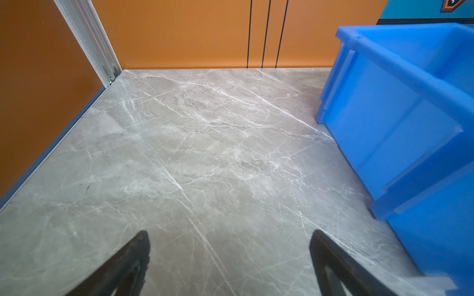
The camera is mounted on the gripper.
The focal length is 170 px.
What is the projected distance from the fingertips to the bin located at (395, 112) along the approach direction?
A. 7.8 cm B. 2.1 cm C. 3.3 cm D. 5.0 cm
A.
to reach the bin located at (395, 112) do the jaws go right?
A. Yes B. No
A.
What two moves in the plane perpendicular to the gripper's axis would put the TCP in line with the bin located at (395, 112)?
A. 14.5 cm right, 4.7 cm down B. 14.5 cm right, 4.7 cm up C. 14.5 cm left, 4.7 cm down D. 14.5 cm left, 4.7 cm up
B.
